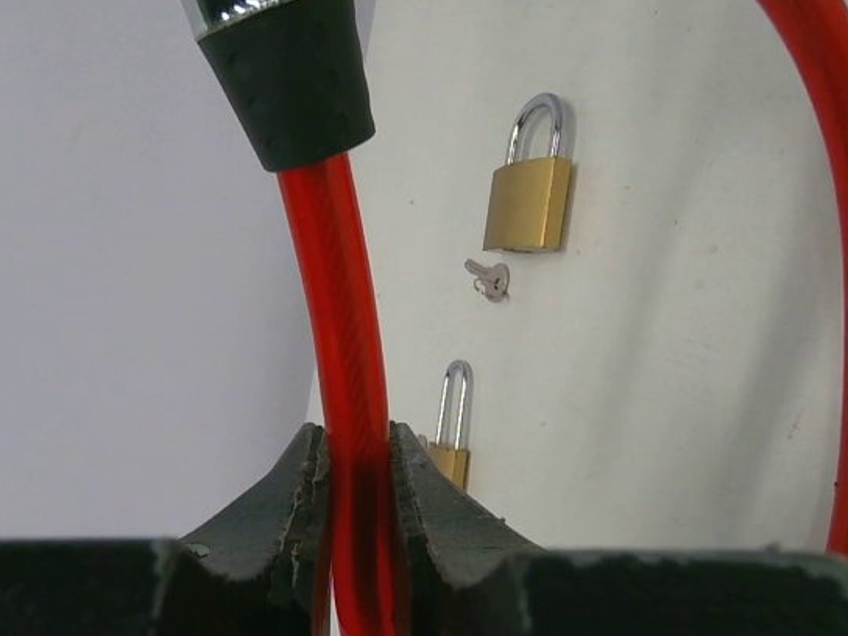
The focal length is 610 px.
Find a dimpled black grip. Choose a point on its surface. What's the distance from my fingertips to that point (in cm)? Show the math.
Where the fingertips would meet: at (364, 437), depth ≈ 14.9 cm
Dimpled black grip: at (289, 61), depth ≈ 8.7 cm
Ahead = object depth - fingertip depth = 8.7 - 14.9 = -6.2 cm
Right of the fingertips ≈ -1.1 cm
Down from the fingertips ≈ -6.1 cm
Straight-line distance = √(ahead² + right² + down²) = √((-6.2)² + (-1.1)² + (-6.1)²) = 8.8 cm
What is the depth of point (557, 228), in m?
0.26
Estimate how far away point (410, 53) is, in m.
0.43
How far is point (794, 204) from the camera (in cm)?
17.7
